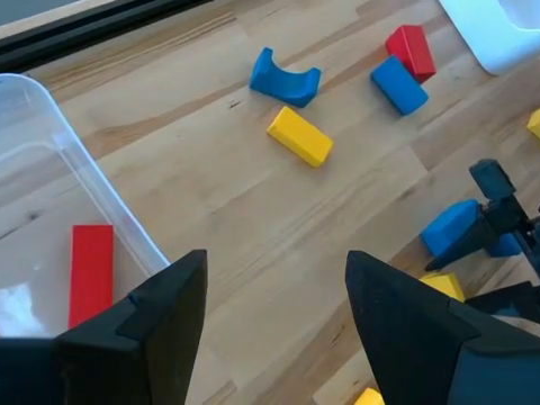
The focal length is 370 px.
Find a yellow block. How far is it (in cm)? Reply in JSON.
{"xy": [290, 129], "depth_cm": 34.9}
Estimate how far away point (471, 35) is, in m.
0.46
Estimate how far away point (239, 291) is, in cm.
31.5
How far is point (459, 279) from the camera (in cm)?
38.6
